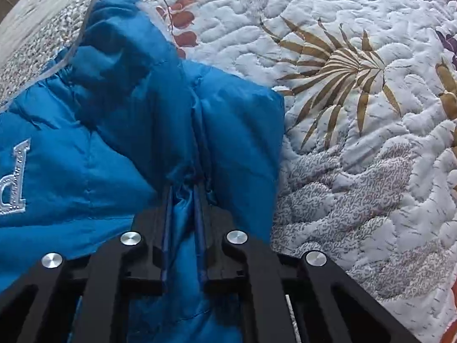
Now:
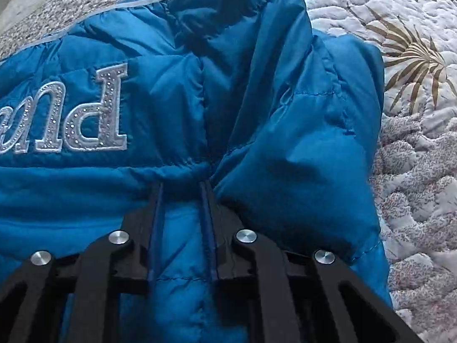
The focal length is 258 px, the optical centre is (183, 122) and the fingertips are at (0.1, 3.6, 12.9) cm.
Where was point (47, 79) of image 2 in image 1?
out of view
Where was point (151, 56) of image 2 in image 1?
[49, 131]
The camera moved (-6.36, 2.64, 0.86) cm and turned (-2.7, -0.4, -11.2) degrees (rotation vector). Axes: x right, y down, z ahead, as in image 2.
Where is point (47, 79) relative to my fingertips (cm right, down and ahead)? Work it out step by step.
In image 1: out of view, so can't triangulate
Depth ~ 17.4 cm
Right of the camera ~ -10.3 cm
Down from the camera ~ -3.3 cm
Offset = (right, down, depth) - fingertips = (-10.3, -3.3, 17.4) - (0.1, 3.6, 12.9) = (-10.4, -6.9, 4.5) cm
If I closed now, would that point be between the fingertips? no
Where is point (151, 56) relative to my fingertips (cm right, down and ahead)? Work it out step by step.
In image 1: (49, 131)
Lens distortion: too large to triangulate
Depth ~ 14.3 cm
Right of the camera = (x - centre x) * depth / focal length = (151 - 183) * 14.3 / 258 = -1.8 cm
Down from the camera = (y - centre y) * depth / focal length = (56 - 122) * 14.3 / 258 = -3.7 cm
Offset = (right, down, depth) - fingertips = (-1.8, -3.7, 14.3) - (0.1, 3.6, 12.9) = (-1.9, -7.3, 1.4) cm
If I closed now, would that point be between the fingertips? no
